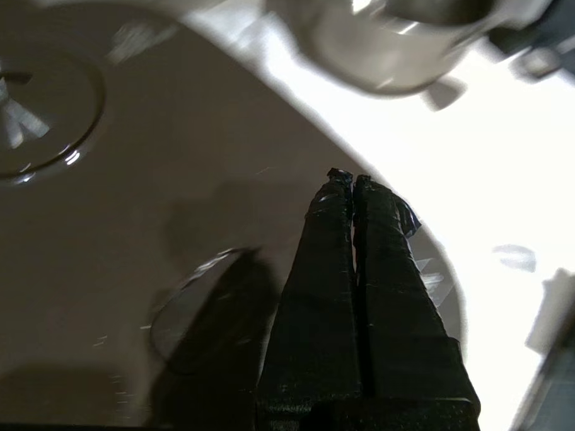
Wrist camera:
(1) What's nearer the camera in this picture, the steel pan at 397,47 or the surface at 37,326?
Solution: surface at 37,326
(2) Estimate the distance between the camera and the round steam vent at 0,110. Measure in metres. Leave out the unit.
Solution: 0.219
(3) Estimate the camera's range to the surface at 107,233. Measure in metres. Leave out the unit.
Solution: 0.201
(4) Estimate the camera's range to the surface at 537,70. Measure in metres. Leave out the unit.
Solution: 0.625
